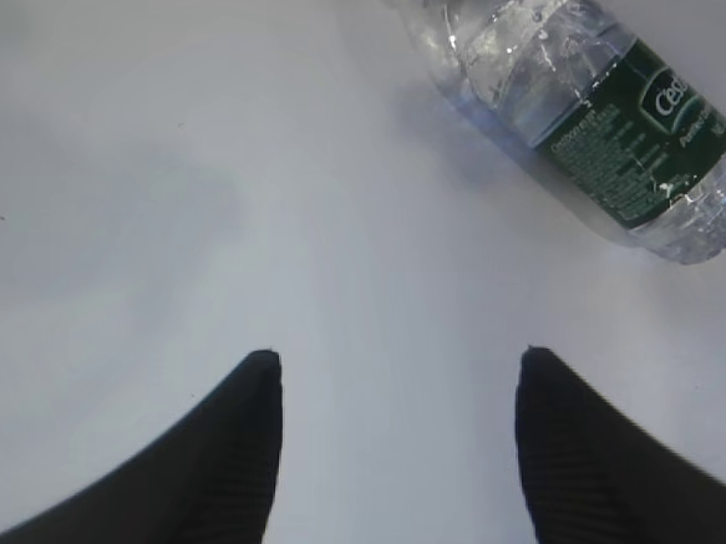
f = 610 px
In the direction the fingers point, how far is the bottle at column 513, row 40 ahead of the jaws? -> 155 mm
Is the closest approach of the TCP's axis to the bottle at column 513, row 40 within 30 mm? -> no
